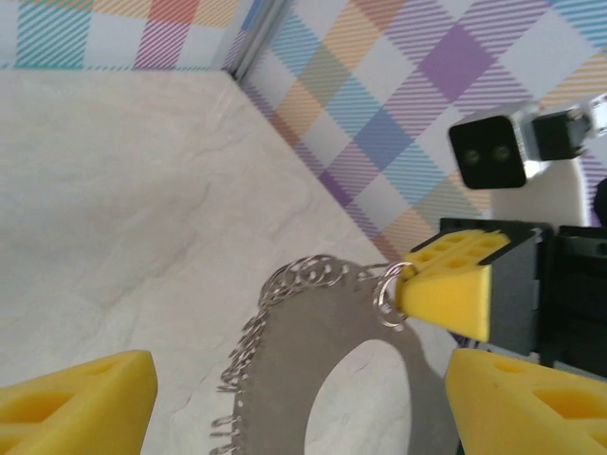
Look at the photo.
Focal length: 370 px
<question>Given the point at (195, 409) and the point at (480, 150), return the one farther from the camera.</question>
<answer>point at (195, 409)</answer>
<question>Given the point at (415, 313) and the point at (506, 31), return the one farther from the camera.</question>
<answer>point at (506, 31)</answer>
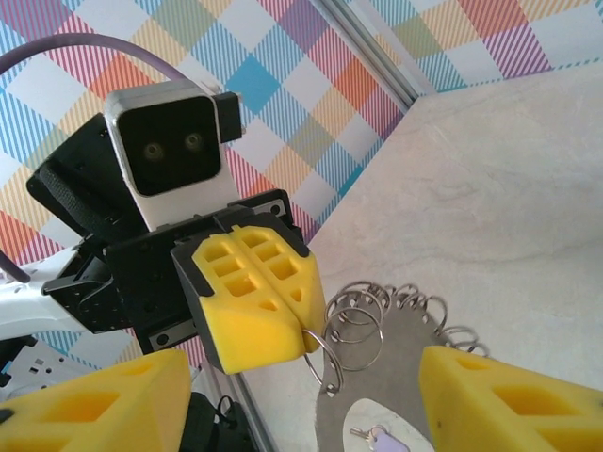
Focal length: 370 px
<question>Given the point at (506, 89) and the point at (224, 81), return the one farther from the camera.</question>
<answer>point at (224, 81)</answer>
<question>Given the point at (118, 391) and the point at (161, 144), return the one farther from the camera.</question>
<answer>point at (161, 144)</answer>
